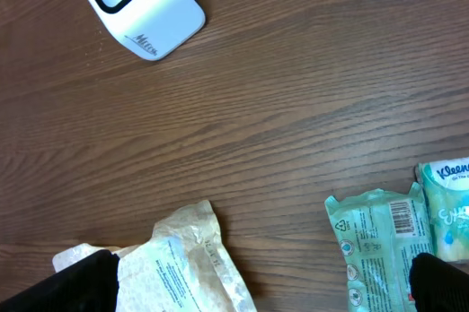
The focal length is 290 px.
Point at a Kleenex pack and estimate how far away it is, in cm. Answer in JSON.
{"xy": [463, 182], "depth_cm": 20.9}
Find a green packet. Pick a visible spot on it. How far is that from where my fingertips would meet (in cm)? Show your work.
Where the fingertips would meet: at (270, 266), depth ~ 9.5 cm
Green packet: at (378, 219), depth ~ 23.2 cm
Forward = object depth - fingertip depth = 23.2 - 9.5 = 13.7 cm
Right of the fingertips ~ 8.6 cm
Down from the fingertips ~ 1.3 cm
Total distance = sqrt(forward**2 + right**2 + down**2) = sqrt(13.7**2 + 8.6**2 + 1.3**2) = 16.2 cm
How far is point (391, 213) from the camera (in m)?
0.23
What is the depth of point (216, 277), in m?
0.26
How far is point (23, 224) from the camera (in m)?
0.40
